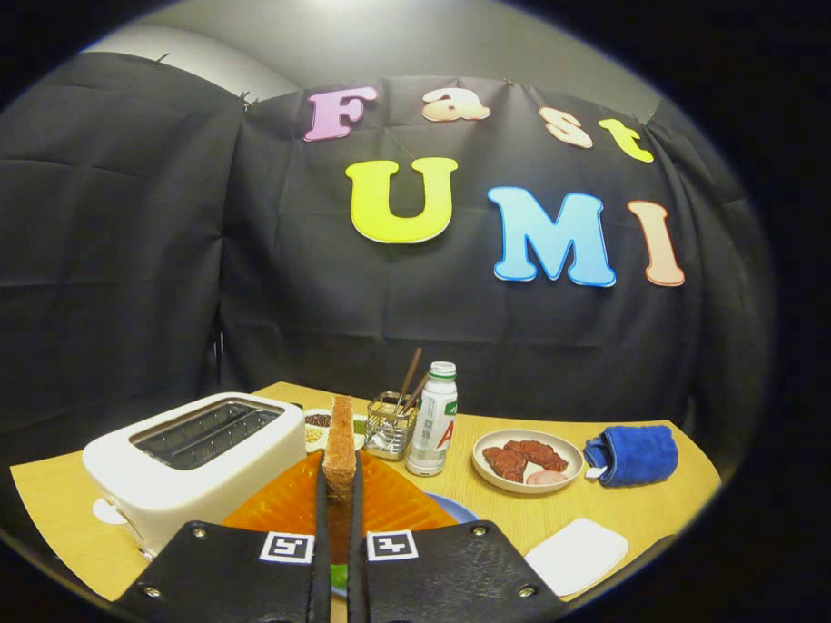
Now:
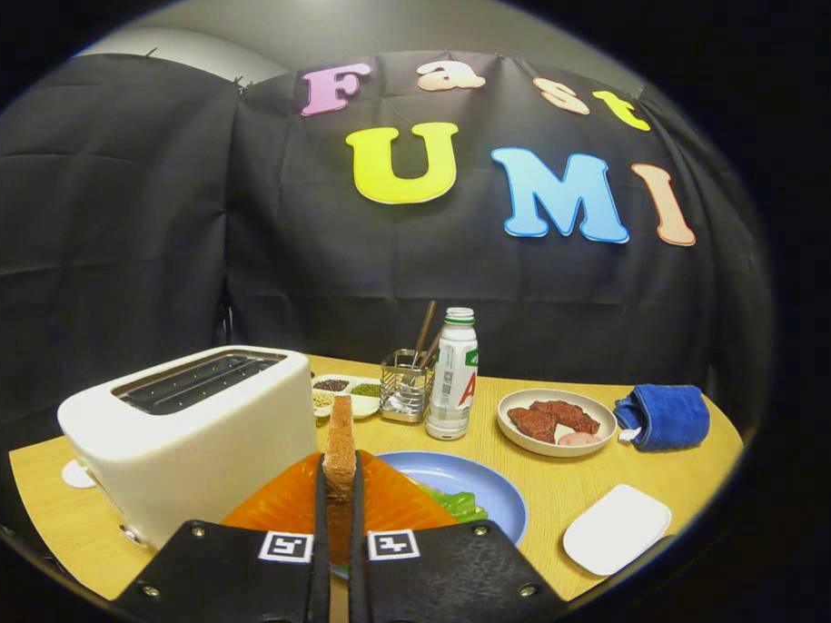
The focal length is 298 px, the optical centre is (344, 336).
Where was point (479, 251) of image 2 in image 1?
[468, 293]
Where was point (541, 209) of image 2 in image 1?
[531, 252]
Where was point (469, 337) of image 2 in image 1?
[450, 390]
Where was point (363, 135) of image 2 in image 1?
[363, 168]
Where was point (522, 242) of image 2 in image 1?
[510, 286]
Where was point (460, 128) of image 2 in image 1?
[459, 164]
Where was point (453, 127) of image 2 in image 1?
[453, 163]
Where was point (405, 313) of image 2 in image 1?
[393, 352]
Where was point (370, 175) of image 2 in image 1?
[367, 212]
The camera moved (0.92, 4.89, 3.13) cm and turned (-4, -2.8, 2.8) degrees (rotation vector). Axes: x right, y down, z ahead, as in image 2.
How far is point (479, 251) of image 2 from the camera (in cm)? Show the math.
Match in image 1: (468, 293)
Lens distortion: too large to triangulate
Depth ≈ 64.4 cm
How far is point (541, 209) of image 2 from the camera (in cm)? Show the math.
Match in image 1: (531, 252)
Lens distortion: too large to triangulate
Depth ≈ 55.3 cm
